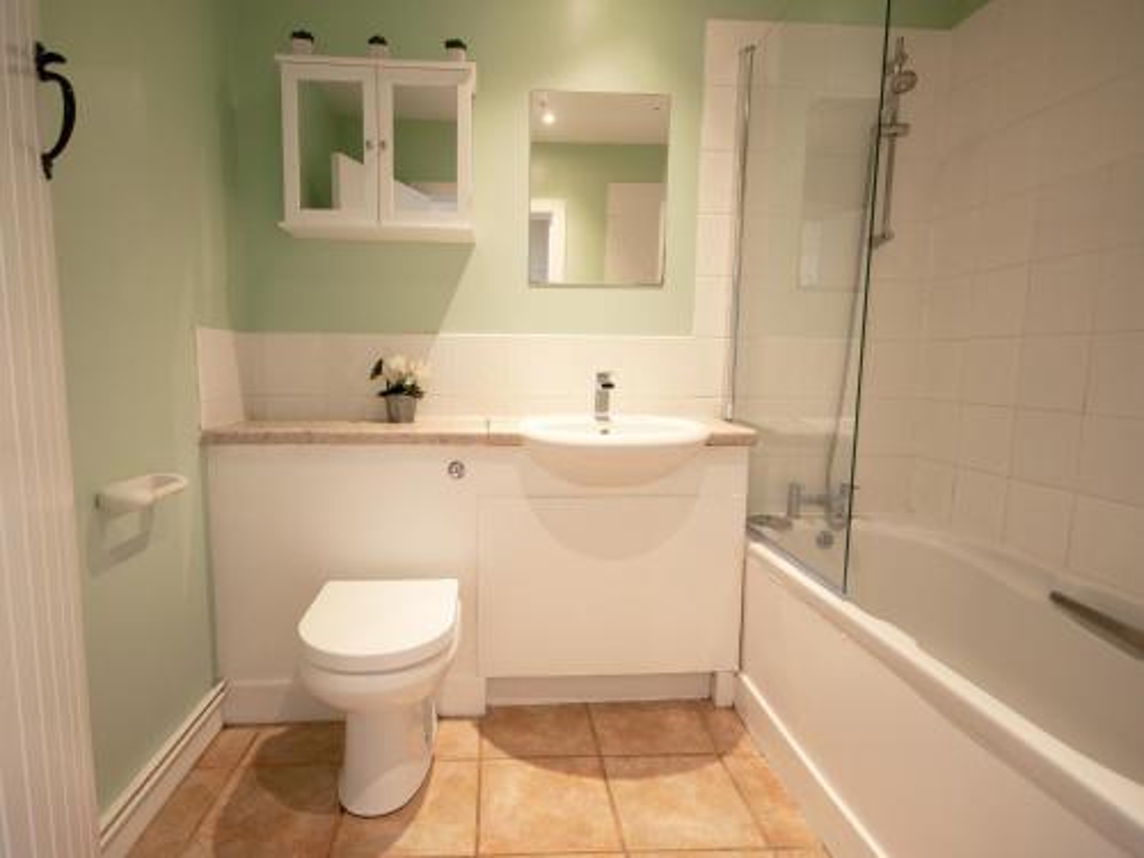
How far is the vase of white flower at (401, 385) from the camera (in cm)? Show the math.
Edge pixels: (396, 355), (396, 423)
Physical size ~ 21.3 cm
Size in the image = 423 - 355 = 68 px
Focal length ~ 590 px
Distance from the camera = focal length * physical size / size in the image = 590 * 21.3 / 68 = 184.8 cm
